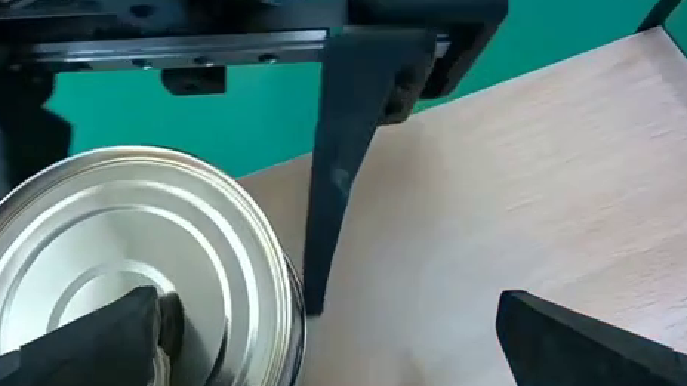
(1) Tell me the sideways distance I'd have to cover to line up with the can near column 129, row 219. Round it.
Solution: 5 cm to the left
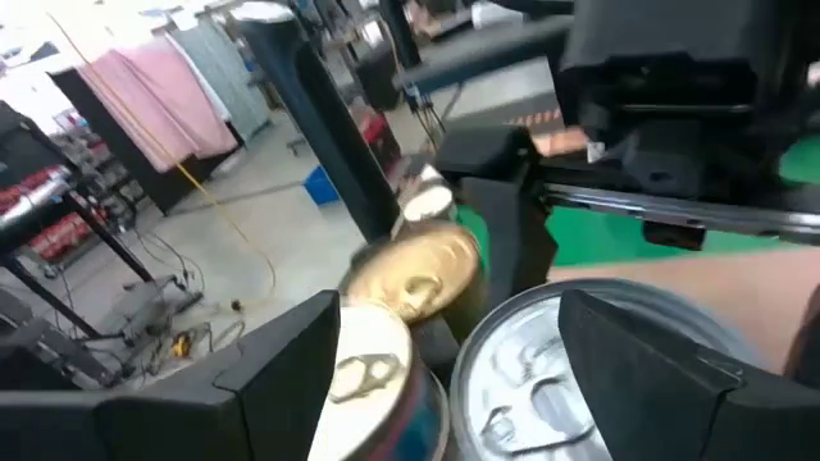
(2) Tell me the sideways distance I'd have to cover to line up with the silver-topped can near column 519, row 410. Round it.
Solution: 2 cm to the right
